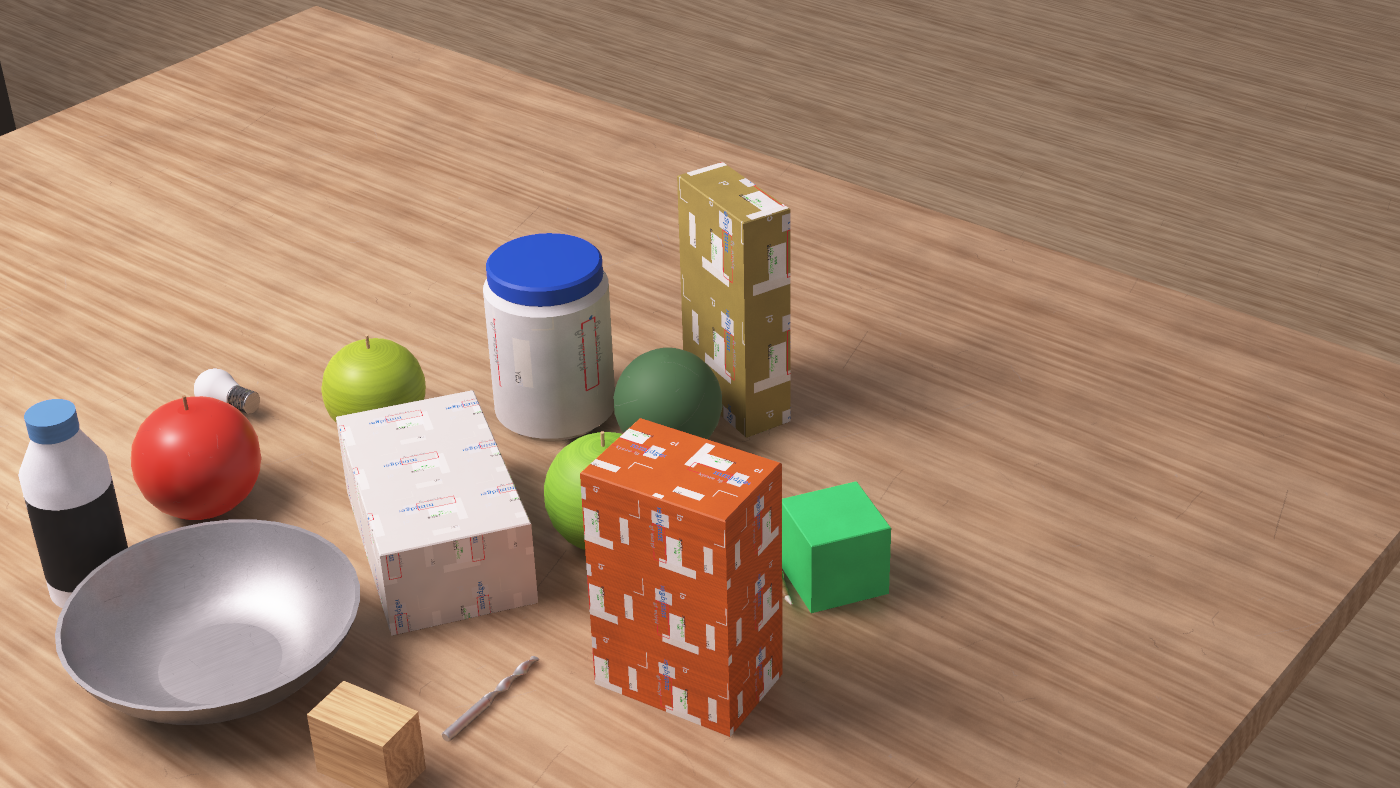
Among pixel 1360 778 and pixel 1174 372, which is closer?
pixel 1174 372

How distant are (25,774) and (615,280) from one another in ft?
2.06

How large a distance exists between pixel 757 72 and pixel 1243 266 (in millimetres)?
1024

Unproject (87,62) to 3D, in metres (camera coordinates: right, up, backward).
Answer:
(-1.144, 0.619, -3.677)

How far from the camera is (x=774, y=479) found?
3.540ft

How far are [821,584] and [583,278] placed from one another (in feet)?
0.89

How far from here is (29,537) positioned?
4.259 ft

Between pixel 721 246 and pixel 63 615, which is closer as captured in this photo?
pixel 63 615

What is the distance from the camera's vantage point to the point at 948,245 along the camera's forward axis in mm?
1598

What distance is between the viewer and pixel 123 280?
1583 millimetres

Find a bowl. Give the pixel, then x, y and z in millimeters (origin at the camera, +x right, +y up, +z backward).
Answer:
[208,620], at (-303, -140, -1215)

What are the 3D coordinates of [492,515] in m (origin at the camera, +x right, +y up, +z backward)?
(-0.126, -0.074, -1.200)

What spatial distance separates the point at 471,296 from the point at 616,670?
1.591ft

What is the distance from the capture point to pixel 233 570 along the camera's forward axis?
4.038ft

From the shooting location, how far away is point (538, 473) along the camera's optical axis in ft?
4.41

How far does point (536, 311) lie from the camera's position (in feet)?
4.32

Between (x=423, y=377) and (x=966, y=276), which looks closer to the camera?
(x=423, y=377)

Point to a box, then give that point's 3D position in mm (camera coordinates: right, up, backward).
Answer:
(437, 512), at (-161, -72, -1204)

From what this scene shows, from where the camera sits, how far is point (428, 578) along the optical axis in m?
1.19
